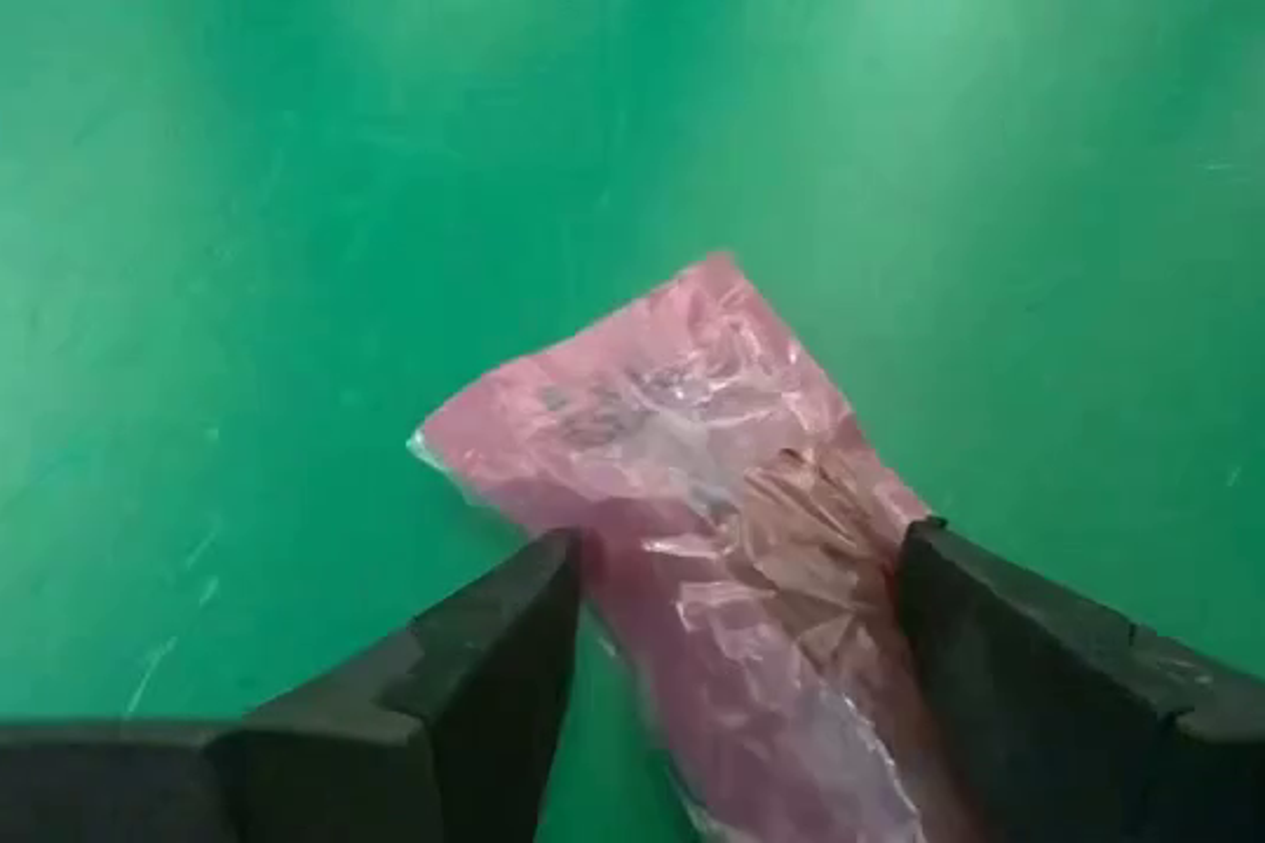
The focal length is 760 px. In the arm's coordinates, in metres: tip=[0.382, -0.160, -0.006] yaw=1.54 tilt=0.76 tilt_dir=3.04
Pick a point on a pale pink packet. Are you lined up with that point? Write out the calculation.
Pale pink packet: pixel (728, 527)
Going straight down, the gripper lands at: (745, 559)
Offset right in the picture ≈ -0.003 m
Offset up in the picture ≈ 0.003 m
Picture right, in the arm's axes = (cos(yaw), sin(yaw)) = (cos(1.54), sin(1.54)) = (0.031, 1.000)
Picture up, in the arm's axes = (-sin(yaw), cos(yaw)) = (-1.000, 0.031)
Move = offset right · picture right + offset up · picture up = -0.003 · (0.031, 1.000) + 0.003 · (-1.000, 0.031) = (-0.003, -0.003) m
Target = tip + move = (0.382, -0.160) + (-0.003, -0.003) = (0.379, -0.163) m
Distance to move = √((-0.003)² + (-0.003)²) = 0.004 m
Lined up (within 0.02 m)? 0.004 < 0.02, so yes
